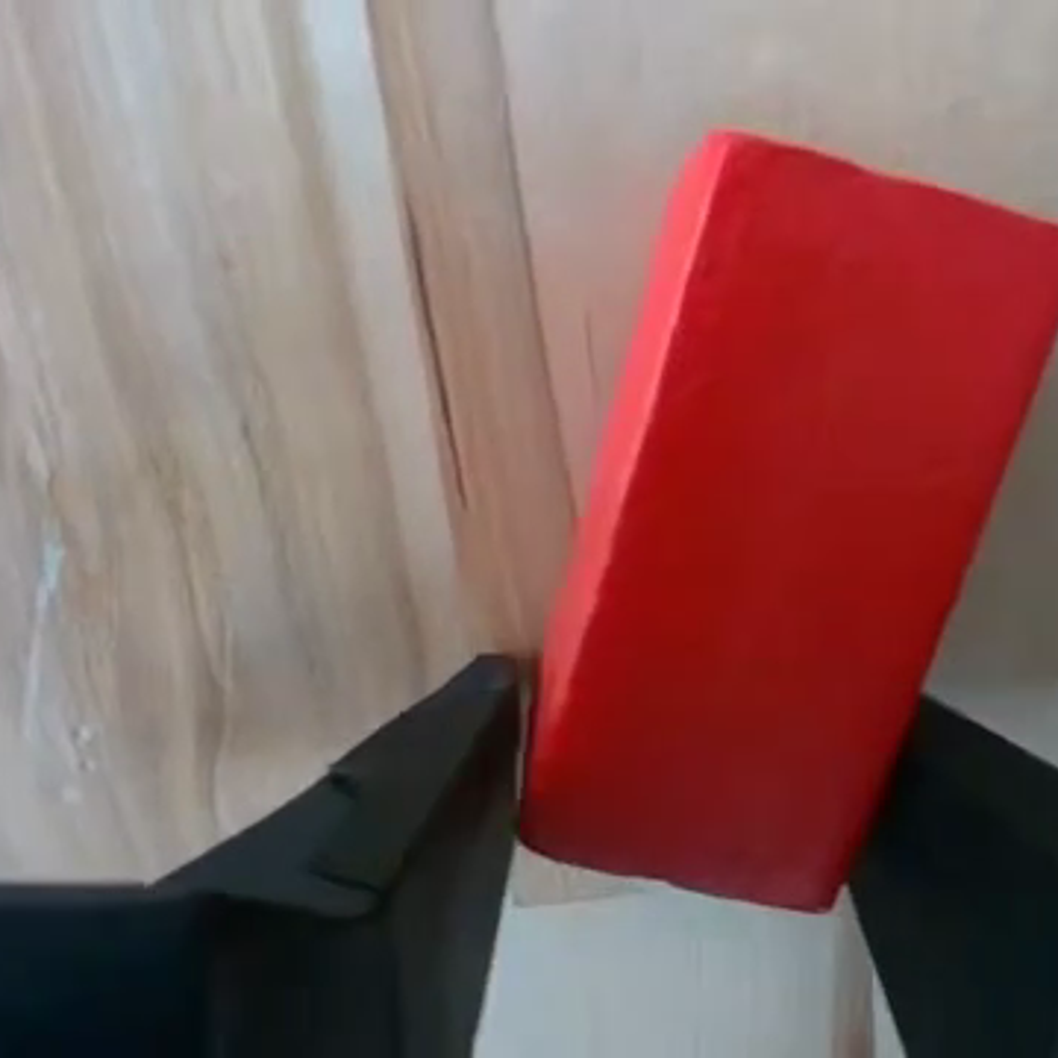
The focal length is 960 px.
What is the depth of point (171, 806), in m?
0.113
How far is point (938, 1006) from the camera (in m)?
0.079
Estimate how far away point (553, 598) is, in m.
0.107
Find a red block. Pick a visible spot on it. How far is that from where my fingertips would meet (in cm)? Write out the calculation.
Where the fingertips would meet: pixel (685, 704), depth ≈ 11.0 cm
Red block: pixel (856, 307), depth ≈ 6.9 cm
Forward = object depth - fingertip depth = 6.9 - 11.0 = -4.1 cm
Right of the fingertips ≈ 0.9 cm
Down from the fingertips ≈ -3.6 cm
Straight-line distance = √(forward² + right² + down²) = √((-4.1)² + 0.9² + (-3.6)²) = 5.5 cm
